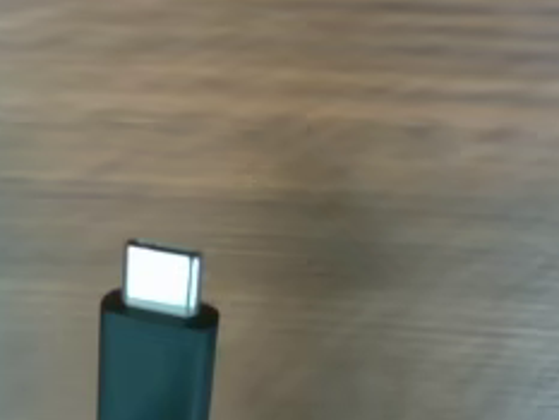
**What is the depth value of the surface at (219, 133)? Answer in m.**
About 0.107 m.

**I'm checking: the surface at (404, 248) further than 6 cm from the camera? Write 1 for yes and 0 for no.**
1

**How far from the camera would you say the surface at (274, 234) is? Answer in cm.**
About 11.4 cm.

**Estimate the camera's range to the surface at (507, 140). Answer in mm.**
About 111 mm.

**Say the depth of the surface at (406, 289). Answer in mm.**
About 118 mm.

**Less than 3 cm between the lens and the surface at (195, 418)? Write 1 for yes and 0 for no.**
0

